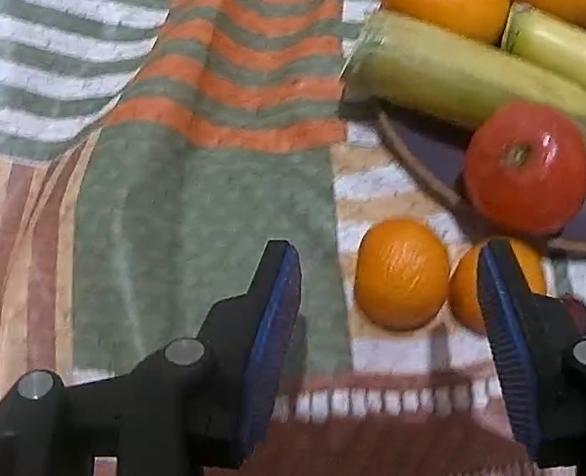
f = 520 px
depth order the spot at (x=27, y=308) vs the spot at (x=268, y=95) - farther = spot at (x=268, y=95)
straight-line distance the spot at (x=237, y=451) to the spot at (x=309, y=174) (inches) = 6
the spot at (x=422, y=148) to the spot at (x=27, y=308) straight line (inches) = 7
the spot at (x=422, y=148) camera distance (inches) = 8
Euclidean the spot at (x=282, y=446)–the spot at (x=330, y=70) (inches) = 6
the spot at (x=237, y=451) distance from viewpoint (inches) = 3
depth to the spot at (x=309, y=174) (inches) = 9
